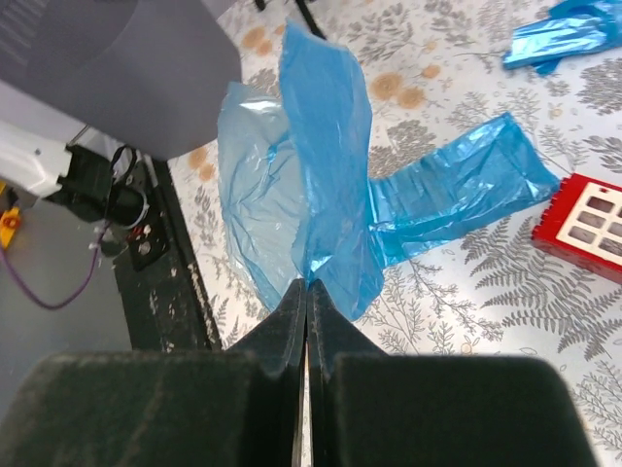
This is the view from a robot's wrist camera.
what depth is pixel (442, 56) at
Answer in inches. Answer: It's about 17.6 in away.
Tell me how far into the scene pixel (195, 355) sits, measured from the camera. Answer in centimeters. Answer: Estimated at 3.4 cm.
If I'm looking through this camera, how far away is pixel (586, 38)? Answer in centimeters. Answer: Depth: 35.9 cm.
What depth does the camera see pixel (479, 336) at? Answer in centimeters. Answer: Roughly 34.1 cm.
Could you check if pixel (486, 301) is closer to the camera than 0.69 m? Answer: Yes.
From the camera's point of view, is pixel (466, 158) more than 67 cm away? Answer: No.
